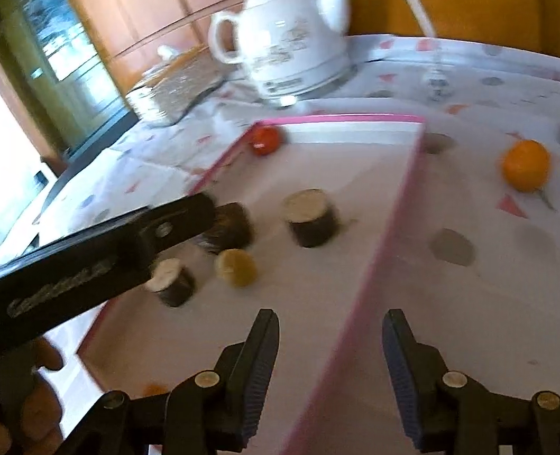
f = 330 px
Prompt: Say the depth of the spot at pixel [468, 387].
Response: It's 0.065 meters away.

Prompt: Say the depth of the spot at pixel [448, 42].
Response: It's 0.335 meters away.

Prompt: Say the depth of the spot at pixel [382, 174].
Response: It's 0.252 meters away.

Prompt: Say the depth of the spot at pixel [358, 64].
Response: It's 0.439 meters away.

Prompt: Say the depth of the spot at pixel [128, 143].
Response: It's 0.617 meters away.

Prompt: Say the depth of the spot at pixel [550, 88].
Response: It's 0.250 meters away.

